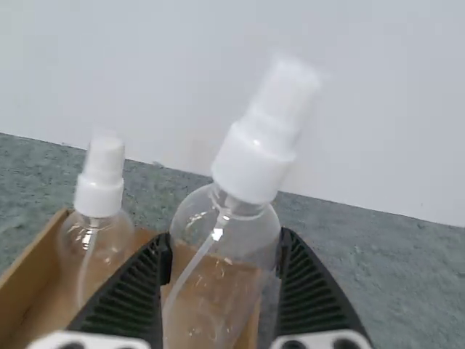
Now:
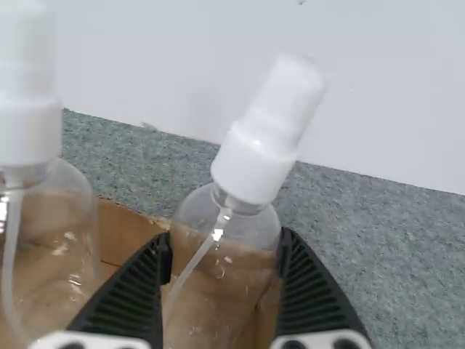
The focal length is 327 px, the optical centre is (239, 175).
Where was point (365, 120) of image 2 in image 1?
[324, 159]
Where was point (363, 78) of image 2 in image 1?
[319, 130]
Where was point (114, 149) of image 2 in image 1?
[132, 183]
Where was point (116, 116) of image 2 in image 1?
[133, 156]
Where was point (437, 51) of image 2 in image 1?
[371, 112]
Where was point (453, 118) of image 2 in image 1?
[390, 158]
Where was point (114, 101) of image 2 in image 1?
[132, 145]
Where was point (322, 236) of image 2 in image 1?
hidden
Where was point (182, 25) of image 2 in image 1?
[184, 95]
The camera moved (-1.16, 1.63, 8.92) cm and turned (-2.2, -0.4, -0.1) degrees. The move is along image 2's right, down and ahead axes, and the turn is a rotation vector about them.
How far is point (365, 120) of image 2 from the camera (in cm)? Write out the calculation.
In image 1: (324, 159)
Lens distortion: small
With the camera's turn undone = (324, 159) rotated by (2.2, 0.4, 0.1) degrees = (327, 146)
Parallax in x = 327 - 365 = -38 px
Pixels from centre = 327 - 239 = 88 px
Depth = (focal length × move right - pixels from centre × move ahead) / parallax = (327 × (-1.16) - 88 × 8.92) / (-38) = (-379.32 - 784.96) / (-38) = -1164.28 / (-38) = 30.6 cm
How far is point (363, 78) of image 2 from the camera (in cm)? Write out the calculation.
In image 1: (319, 130)
Lens distortion: small
With the camera's turn undone = (319, 130) rotated by (2.2, 0.4, 0.1) degrees = (322, 117)
Parallax in x = 322 - 363 = -41 px
Pixels from centre = 322 - 239 = 83 px
Depth = (focal length × move right - pixels from centre × move ahead) / parallax = (327 × (-1.16) - 83 × 8.92) / (-41) = (-379.32 - 740.36) / (-41) = -1119.68 / (-41) = 27.3 cm
